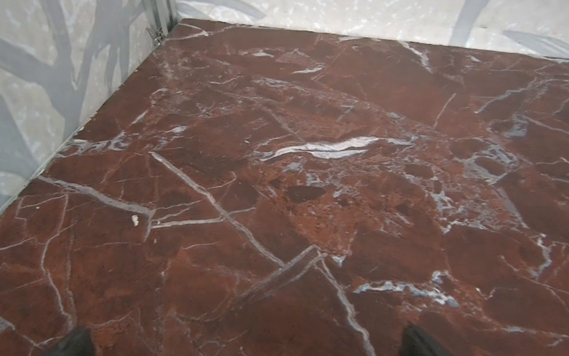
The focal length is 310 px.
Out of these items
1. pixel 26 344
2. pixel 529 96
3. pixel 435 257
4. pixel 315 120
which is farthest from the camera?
pixel 529 96

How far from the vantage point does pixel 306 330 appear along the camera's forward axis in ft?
0.574

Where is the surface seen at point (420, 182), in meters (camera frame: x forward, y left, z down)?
(0.245, -0.098, 0.002)

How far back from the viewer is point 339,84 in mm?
319

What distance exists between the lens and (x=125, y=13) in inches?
14.82

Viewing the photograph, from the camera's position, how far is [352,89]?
12.42 inches

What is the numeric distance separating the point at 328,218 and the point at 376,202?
37 millimetres

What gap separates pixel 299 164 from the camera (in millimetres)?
250

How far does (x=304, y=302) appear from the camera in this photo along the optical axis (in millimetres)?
184

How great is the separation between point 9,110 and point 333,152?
0.292 m

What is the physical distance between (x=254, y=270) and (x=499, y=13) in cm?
39.2

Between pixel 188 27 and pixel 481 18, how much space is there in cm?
35.0

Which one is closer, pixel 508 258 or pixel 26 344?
pixel 26 344

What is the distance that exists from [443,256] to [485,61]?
0.242 metres

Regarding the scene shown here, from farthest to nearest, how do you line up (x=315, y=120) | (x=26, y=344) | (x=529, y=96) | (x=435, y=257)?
1. (x=529, y=96)
2. (x=315, y=120)
3. (x=435, y=257)
4. (x=26, y=344)

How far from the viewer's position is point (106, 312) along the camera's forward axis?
0.559 ft

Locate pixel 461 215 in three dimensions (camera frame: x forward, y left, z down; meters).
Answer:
(0.228, -0.117, 0.023)

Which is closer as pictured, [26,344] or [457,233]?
[26,344]

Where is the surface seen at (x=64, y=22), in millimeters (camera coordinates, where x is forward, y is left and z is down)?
(294, 229, -151)

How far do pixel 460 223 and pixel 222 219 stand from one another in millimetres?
159

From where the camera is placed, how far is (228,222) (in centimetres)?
21.3

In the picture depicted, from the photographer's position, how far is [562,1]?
1.192ft

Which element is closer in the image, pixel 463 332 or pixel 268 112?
pixel 463 332
